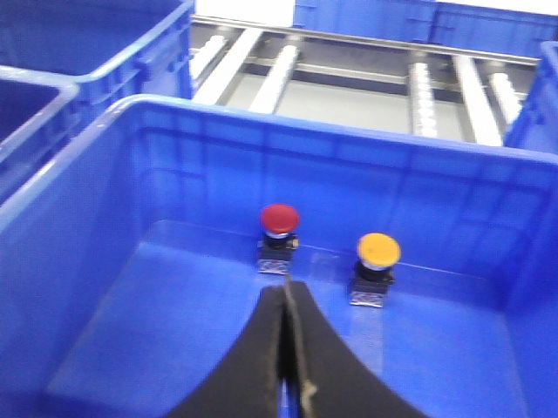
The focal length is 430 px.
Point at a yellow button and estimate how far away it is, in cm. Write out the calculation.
Location: (378, 248)
Opposite edges: (359, 243), (399, 256)
Size in pixels = sqrt((399 - 359)**2 + (256 - 243)**2) = 42 px
True size ~ 3.8 cm
Depth = focal length * true size / size in pixels = 430 * 3.8 / 42 = 38.9 cm
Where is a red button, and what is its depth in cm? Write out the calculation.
Location: (280, 218)
Opposite edges: (261, 219), (298, 219)
Size in pixels = 298 - 261 = 37 px
True size ~ 3.7 cm
Depth = focal length * true size / size in pixels = 430 * 3.7 / 37 = 43.0 cm
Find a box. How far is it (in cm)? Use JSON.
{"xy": [132, 283], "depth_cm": 45.1}
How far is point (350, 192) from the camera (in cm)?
44.2
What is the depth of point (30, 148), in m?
0.371
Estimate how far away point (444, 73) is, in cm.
103.3
